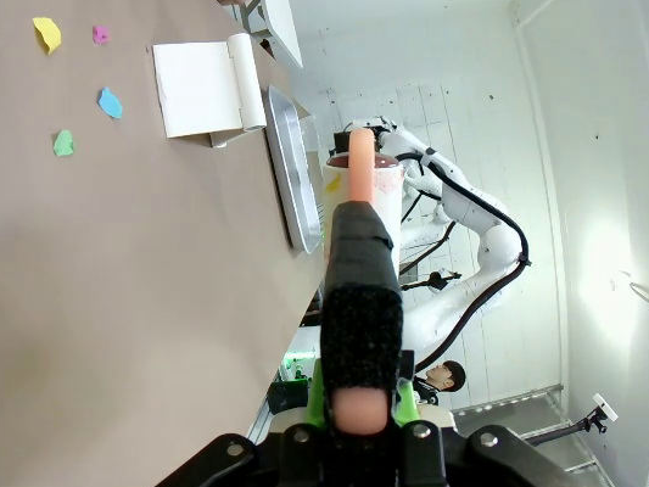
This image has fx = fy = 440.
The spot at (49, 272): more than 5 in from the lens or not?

Yes.

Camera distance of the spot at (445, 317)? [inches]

Roughly 41.3 in.

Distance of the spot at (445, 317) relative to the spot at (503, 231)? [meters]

Roughly 0.272 m.

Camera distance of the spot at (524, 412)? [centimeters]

Roughly 395.2 cm.

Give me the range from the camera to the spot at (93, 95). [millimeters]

Roughly 296 mm.

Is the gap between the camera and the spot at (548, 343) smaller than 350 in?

Yes.

